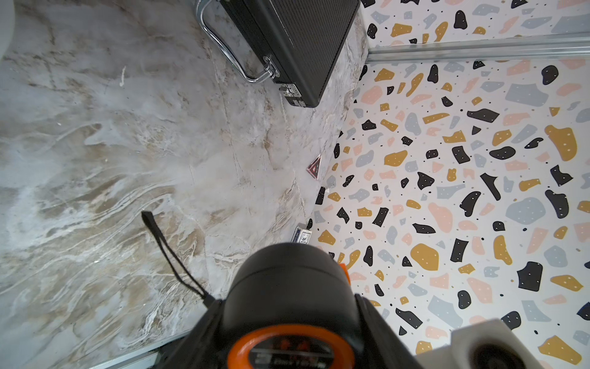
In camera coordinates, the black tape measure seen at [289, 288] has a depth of 7.0 centimetres.
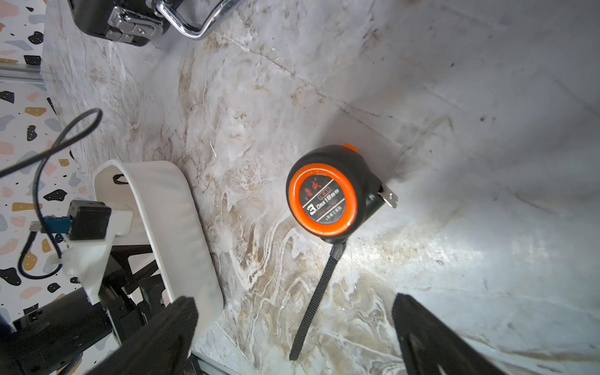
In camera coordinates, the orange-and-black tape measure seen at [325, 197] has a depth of 12.7 centimetres.
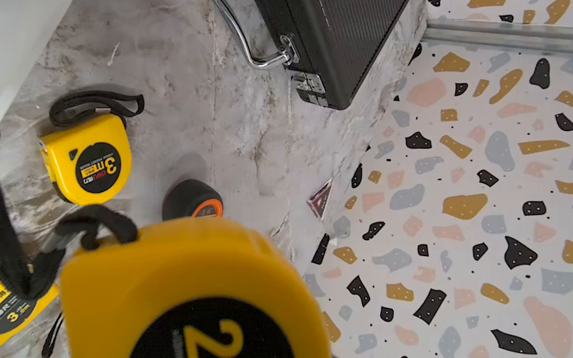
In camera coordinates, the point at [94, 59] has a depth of 24.4 centimetres.
